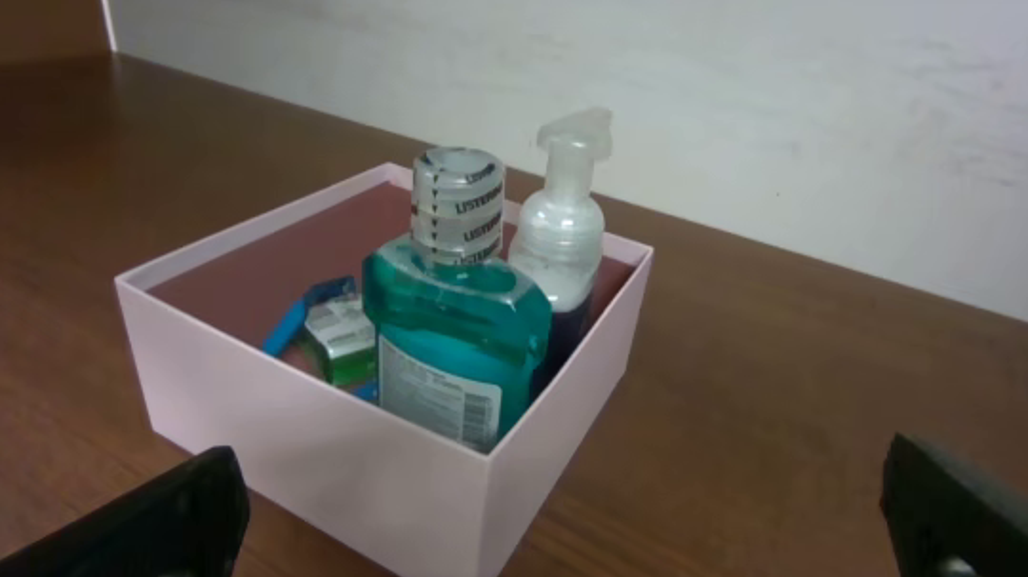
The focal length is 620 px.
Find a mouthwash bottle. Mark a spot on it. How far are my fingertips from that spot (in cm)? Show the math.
Where the fingertips would meet: pixel (541, 480), depth ~ 9.5 cm
Mouthwash bottle: pixel (457, 311), depth ~ 22.0 cm
Ahead = object depth - fingertip depth = 22.0 - 9.5 = 12.5 cm
Right of the fingertips ~ -3.0 cm
Down from the fingertips ~ -1.4 cm
Distance = sqrt(ahead**2 + right**2 + down**2) = sqrt(12.5**2 + (-3.0)**2 + (-1.4)**2) = 12.9 cm
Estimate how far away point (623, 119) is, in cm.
62.6
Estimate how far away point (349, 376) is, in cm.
34.0
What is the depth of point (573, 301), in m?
0.298
